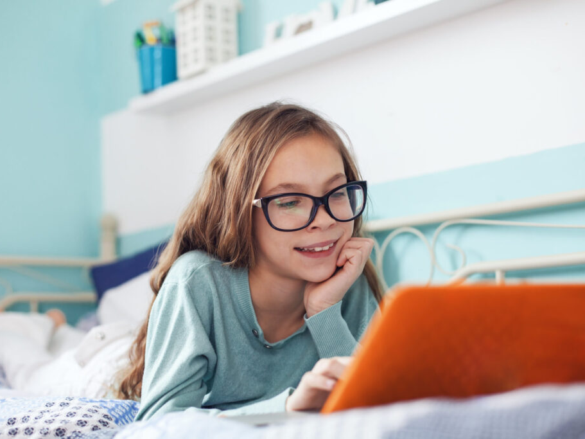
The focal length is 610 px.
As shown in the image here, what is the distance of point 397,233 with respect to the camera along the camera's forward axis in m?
1.52

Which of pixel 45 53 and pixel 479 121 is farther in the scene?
pixel 45 53

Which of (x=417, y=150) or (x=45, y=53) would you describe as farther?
(x=45, y=53)

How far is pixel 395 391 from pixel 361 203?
58 cm

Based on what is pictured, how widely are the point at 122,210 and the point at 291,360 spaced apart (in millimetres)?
1498

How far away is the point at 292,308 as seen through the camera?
1.12 m

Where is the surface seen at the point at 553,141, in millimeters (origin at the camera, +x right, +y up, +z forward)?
(548, 163, 1293)

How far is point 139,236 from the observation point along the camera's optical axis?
234 centimetres

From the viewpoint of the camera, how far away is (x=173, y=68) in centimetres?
210

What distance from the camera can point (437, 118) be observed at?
1.49m

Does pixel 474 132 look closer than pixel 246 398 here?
No

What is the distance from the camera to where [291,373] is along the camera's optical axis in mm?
1084

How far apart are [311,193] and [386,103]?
695 mm

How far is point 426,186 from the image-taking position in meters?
1.51

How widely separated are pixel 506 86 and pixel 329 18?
21.4 inches

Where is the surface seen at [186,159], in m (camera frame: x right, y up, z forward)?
(-0.38, 0.21, 2.18)

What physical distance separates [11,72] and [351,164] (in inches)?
64.0

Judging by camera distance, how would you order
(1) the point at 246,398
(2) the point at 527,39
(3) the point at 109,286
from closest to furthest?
1. (1) the point at 246,398
2. (2) the point at 527,39
3. (3) the point at 109,286

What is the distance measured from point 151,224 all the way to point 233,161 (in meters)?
1.31

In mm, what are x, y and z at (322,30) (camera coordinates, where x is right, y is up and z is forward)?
(77, 494, 1606)

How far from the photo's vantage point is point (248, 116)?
3.72 feet

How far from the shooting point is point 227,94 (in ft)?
6.61

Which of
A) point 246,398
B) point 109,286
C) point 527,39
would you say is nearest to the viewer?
point 246,398
